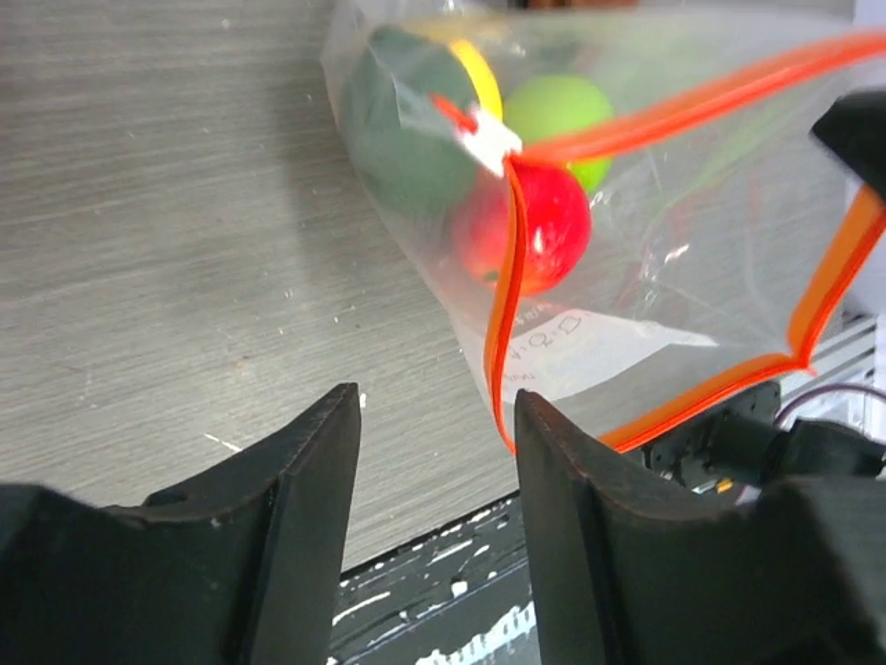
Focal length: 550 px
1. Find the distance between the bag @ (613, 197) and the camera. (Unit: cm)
approximately 42.9 centimeters
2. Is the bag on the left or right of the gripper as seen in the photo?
right
